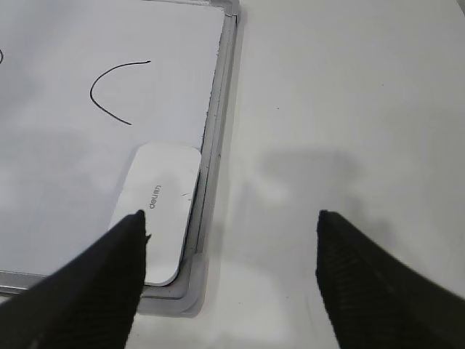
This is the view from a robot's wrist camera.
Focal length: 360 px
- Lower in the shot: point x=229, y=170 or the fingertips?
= the fingertips
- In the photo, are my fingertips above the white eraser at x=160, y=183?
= no
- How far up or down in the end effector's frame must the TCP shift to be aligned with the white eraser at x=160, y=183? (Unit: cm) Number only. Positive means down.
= 7.9
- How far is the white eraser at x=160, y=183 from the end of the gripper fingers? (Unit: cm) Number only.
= 21.2
